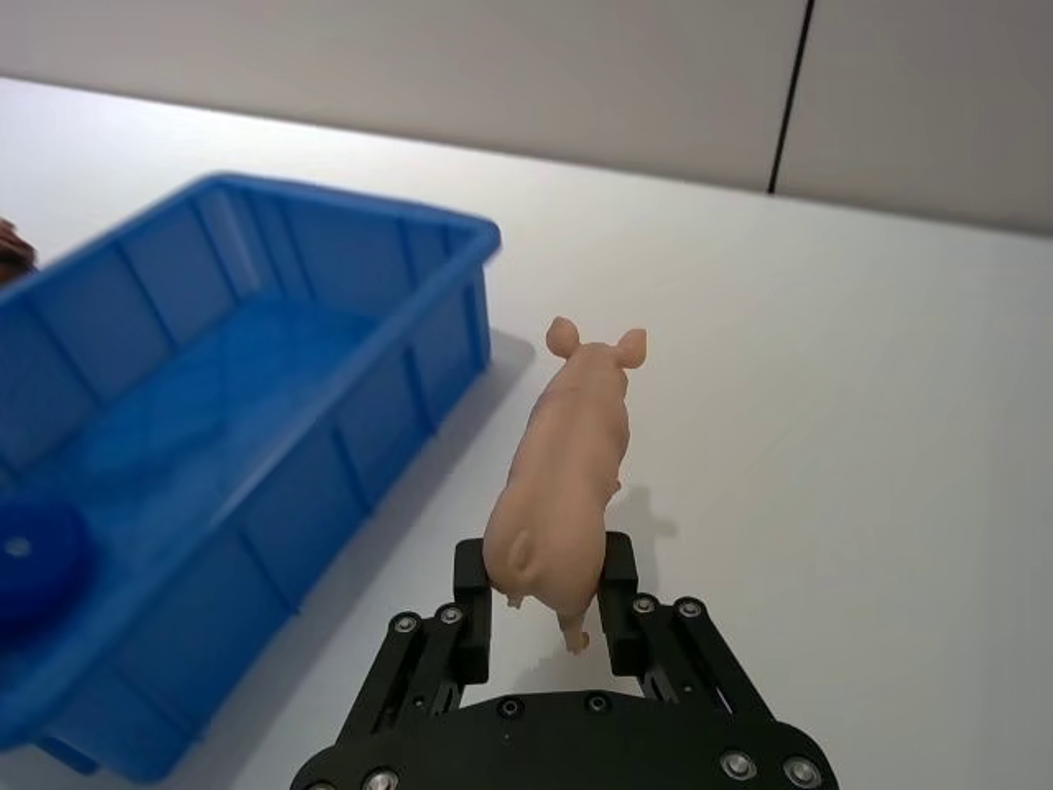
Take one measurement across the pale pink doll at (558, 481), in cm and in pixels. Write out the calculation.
Real size: about 2.8 cm
Edge pixels: (508, 471), (616, 493)
Size in the image = sqrt((616 - 508)^2 + (493 - 471)^2) = 110 px
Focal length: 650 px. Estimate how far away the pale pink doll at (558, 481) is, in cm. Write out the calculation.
Depth = focal length * real size / size in the image = 650 * 2.8 / 110 = 16.5 cm
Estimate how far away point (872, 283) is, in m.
0.357
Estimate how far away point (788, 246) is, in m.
0.387
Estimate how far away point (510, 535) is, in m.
0.154
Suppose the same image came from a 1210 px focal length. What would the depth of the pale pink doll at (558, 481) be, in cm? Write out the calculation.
Depth = focal length * real size / size in the image = 1210 * 2.8 / 110 = 30.8 cm
